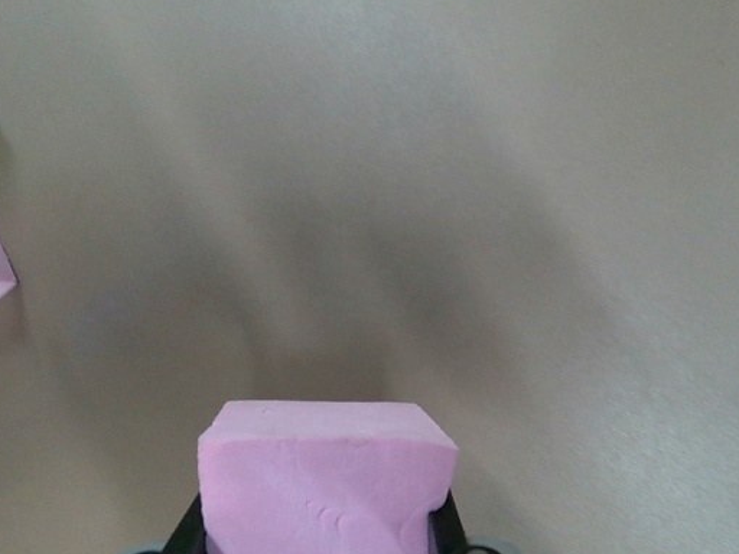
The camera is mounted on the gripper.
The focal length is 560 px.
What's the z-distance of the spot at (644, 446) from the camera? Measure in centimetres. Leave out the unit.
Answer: 22.4
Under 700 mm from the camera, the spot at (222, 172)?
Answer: yes
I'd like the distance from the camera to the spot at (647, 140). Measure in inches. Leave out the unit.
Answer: 9.2
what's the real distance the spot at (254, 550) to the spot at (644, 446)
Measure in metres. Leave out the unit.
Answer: 0.169
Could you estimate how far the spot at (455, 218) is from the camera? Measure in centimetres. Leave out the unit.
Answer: 25.2
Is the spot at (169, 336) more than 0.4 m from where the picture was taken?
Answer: no
